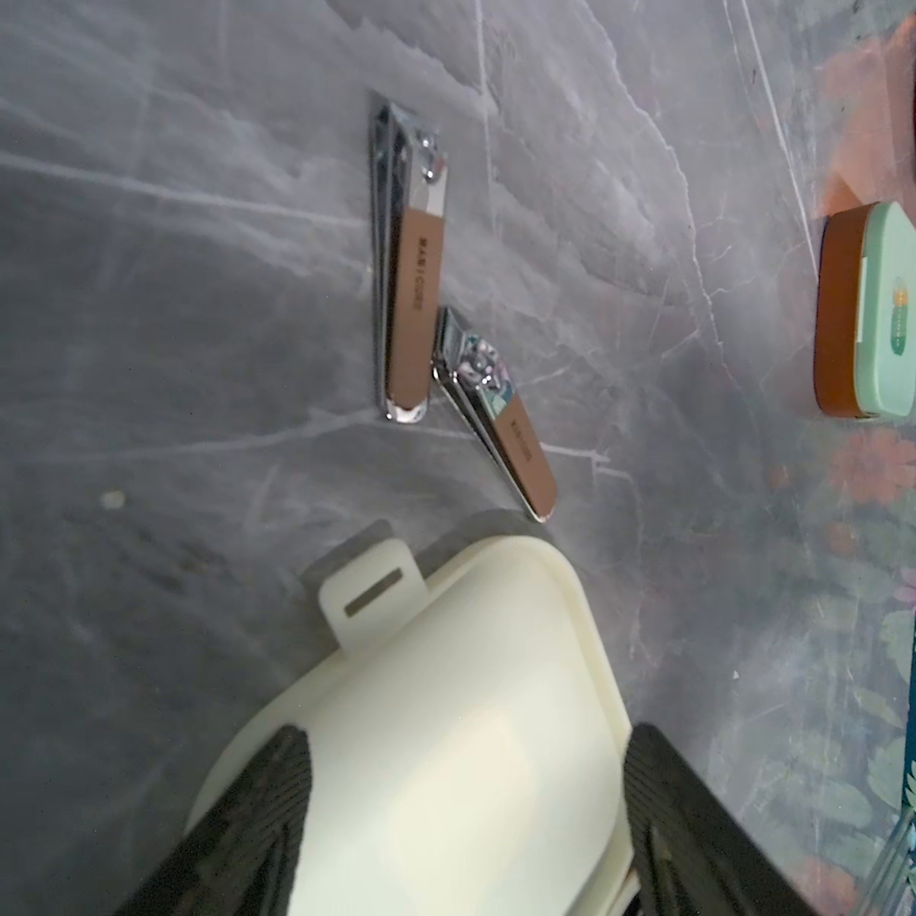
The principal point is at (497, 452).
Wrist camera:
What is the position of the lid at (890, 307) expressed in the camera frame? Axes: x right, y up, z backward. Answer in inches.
(9.1, 3.2, -11.2)
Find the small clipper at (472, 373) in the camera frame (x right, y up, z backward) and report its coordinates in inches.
(0.0, 0.8, -4.8)
